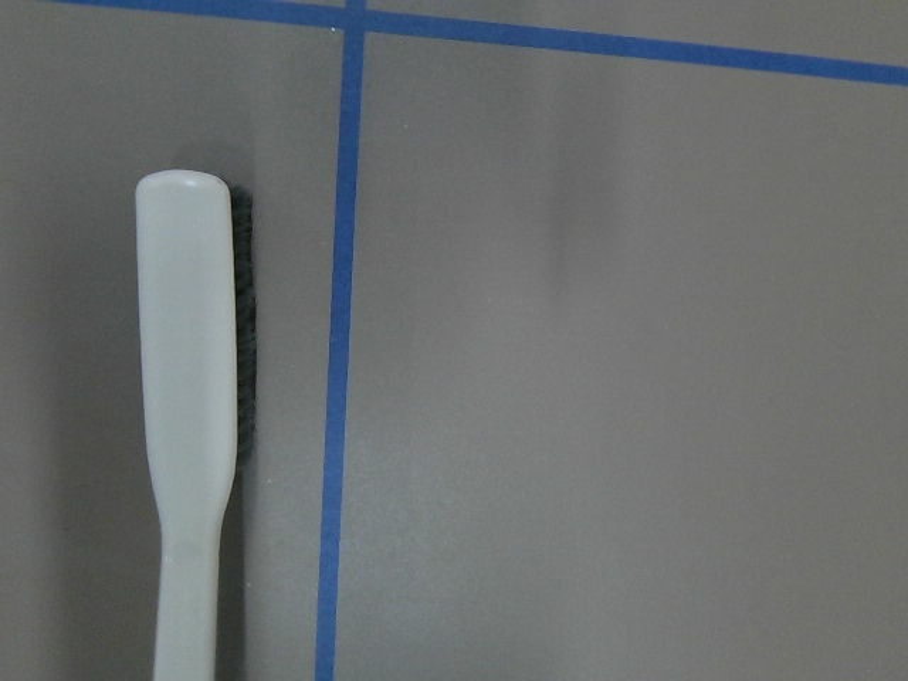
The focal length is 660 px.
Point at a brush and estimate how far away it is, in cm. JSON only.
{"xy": [186, 397], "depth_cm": 28.9}
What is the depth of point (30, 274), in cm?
31.4
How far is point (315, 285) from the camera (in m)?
0.327
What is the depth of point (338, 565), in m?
0.343
